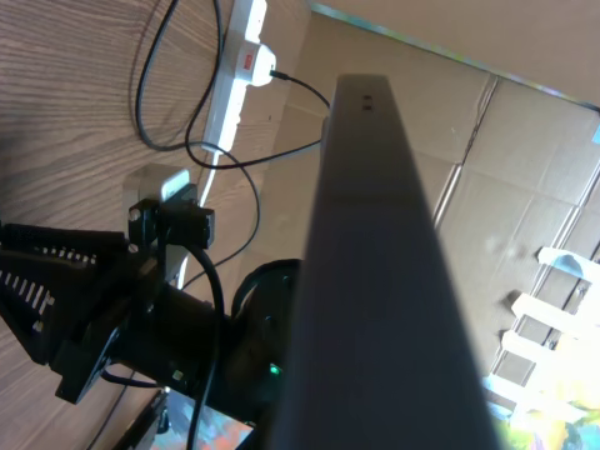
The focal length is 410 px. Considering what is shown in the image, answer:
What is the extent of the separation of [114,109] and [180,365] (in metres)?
0.220

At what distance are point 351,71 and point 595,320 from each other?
35.33 inches

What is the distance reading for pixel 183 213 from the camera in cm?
23.6

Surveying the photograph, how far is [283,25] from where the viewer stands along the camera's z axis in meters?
0.733

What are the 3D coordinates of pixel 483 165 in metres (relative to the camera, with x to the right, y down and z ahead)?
(0.440, -0.143, 0.940)

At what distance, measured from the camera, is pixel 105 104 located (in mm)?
334

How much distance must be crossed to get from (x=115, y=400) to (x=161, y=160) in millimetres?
338

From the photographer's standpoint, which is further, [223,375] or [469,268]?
[469,268]

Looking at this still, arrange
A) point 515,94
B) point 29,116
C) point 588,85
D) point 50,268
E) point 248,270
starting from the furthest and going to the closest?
point 248,270, point 515,94, point 588,85, point 29,116, point 50,268

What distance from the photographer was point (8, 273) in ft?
0.801

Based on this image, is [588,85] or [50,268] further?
[588,85]

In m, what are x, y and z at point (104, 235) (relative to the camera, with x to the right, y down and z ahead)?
(-0.126, 0.007, 0.273)

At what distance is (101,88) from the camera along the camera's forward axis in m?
0.323

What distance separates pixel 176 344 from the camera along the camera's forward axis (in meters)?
0.250

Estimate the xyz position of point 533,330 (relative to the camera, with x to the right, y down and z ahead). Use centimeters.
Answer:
(62.5, 28.3, 103.6)

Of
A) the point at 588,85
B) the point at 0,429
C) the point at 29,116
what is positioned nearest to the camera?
the point at 29,116

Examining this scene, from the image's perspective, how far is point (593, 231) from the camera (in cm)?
93.8

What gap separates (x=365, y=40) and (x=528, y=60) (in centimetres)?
36.5

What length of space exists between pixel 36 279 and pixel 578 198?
1.072m

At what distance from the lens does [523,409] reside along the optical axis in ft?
3.643

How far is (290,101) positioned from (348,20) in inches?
8.78

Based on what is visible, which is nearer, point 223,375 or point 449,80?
point 223,375

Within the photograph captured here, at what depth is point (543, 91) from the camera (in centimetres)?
87.3
